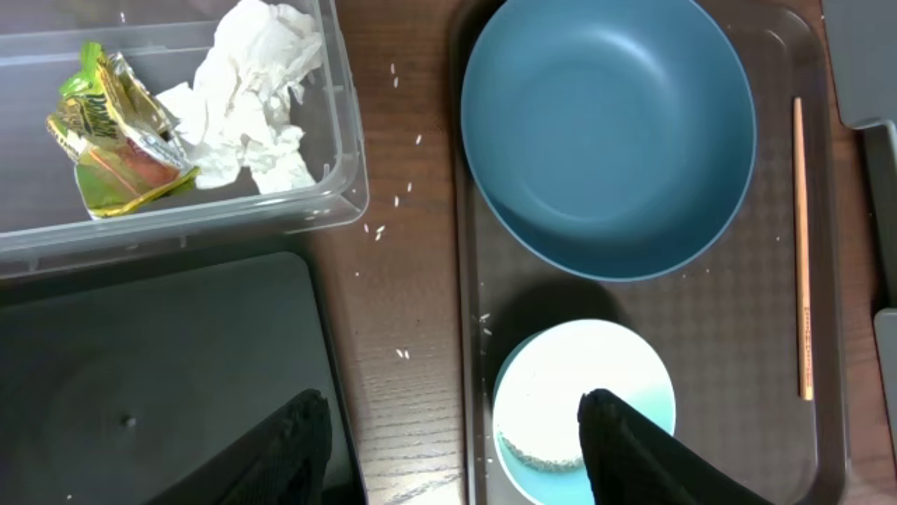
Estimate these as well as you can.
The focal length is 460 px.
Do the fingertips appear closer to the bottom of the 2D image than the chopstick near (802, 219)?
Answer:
Yes
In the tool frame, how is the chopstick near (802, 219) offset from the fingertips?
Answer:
28.0 cm right, 6.3 cm down, 26.6 cm forward
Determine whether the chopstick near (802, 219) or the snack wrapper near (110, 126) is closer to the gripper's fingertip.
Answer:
The snack wrapper
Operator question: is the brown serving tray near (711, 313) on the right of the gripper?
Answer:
Yes
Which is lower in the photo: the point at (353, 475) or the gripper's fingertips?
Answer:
The point at (353, 475)
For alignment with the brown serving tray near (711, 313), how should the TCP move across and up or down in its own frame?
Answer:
19.8 cm right, 12.2 cm down
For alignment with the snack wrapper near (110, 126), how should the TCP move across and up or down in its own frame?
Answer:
19.4 cm left, 2.4 cm up
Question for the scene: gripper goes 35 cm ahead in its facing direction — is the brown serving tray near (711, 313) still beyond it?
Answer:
No
